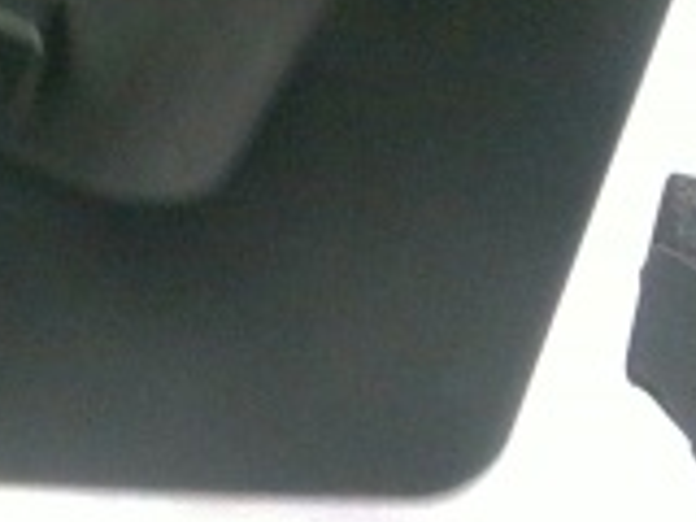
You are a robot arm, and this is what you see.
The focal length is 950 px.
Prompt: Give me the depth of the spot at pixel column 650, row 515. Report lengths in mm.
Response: The camera is 221 mm from the spot at pixel column 650, row 515.

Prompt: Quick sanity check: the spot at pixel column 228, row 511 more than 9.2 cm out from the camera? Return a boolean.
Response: true

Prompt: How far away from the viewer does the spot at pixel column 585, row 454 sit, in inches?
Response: 8.9 in.

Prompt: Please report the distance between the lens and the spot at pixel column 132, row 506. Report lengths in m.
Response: That's 0.203 m.

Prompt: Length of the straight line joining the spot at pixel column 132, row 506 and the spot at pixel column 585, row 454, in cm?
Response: ~10.0 cm

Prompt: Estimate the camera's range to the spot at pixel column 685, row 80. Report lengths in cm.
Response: 30.3 cm.

